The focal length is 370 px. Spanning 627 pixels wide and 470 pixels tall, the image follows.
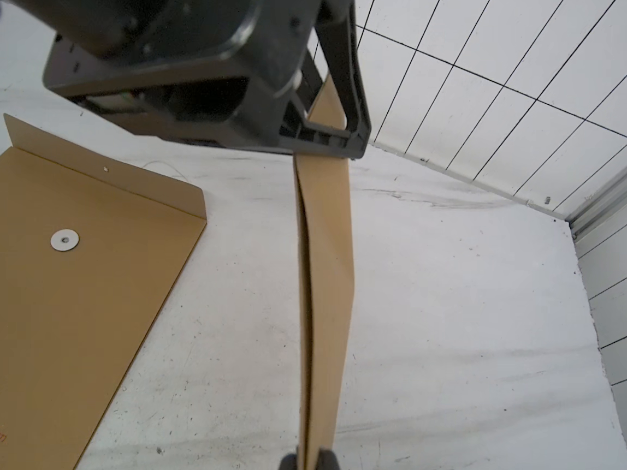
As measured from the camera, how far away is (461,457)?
14.00 inches

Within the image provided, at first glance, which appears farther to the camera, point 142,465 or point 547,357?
point 547,357

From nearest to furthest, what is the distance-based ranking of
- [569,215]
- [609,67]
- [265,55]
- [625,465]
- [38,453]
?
1. [265,55]
2. [38,453]
3. [625,465]
4. [609,67]
5. [569,215]

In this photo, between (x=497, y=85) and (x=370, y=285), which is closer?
(x=370, y=285)

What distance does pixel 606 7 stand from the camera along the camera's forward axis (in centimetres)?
45.2

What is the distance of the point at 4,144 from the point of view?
447 mm

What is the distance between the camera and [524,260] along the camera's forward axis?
56.4 cm

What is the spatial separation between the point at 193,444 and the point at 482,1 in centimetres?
56.3

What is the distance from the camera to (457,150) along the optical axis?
1.999ft

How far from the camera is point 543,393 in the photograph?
42.7 cm

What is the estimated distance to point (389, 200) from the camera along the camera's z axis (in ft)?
1.866

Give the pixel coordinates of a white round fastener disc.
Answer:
[63, 241]

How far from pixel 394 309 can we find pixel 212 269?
0.221m

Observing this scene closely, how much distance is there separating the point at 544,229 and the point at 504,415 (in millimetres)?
349

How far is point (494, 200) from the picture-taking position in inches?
25.21

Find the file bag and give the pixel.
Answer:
(323,307)

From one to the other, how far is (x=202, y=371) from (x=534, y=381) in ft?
1.272

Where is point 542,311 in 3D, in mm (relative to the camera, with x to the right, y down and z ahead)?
(320, 102, 510)

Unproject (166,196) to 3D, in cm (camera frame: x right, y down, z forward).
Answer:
(-17.4, -4.1, 43.8)
